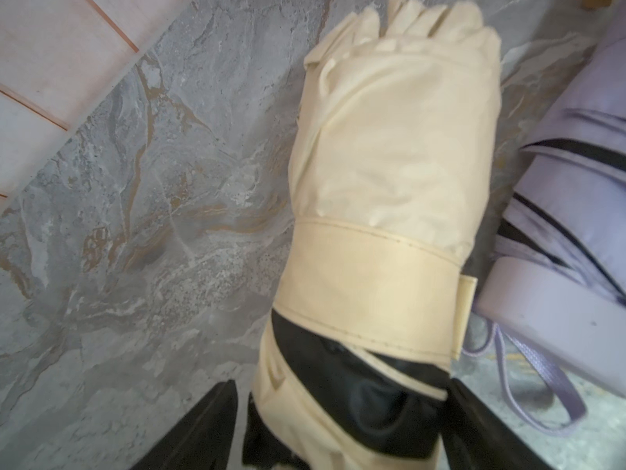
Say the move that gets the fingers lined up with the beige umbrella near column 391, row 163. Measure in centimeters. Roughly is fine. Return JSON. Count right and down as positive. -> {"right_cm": 2, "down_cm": -7}
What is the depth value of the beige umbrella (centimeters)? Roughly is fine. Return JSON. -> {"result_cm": 7}
